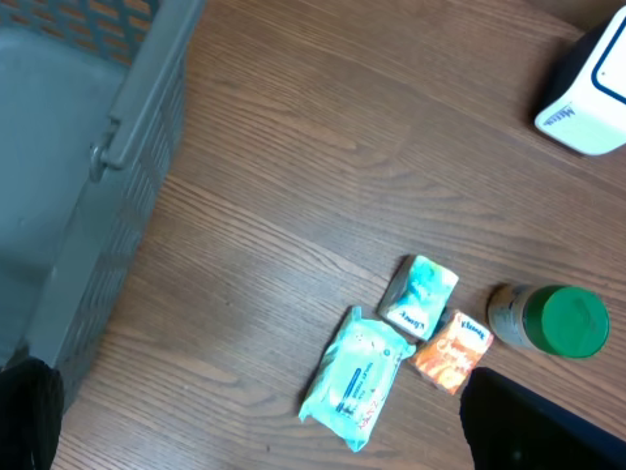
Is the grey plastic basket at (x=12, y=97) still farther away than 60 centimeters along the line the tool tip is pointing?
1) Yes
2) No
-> 2)
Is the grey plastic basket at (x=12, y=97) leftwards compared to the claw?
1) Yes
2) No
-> 1)
